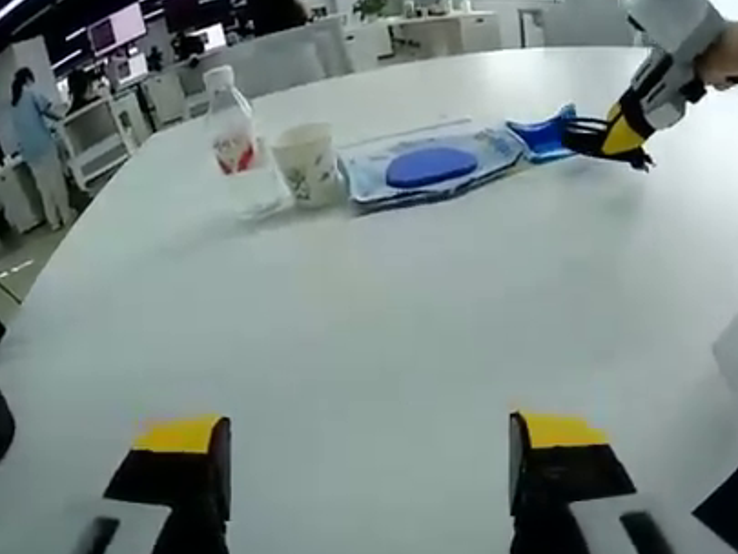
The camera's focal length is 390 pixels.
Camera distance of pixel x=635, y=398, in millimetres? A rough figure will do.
184 millimeters

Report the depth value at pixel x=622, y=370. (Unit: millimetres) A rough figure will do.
200 millimeters

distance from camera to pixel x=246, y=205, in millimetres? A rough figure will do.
415 millimeters

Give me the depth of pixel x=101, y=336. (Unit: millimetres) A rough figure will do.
316 millimeters

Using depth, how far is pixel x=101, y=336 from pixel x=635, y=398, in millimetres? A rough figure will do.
449 millimeters

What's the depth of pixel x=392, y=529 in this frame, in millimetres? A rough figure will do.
164 millimeters

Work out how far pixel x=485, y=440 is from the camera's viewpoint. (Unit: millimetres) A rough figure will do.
193 millimeters

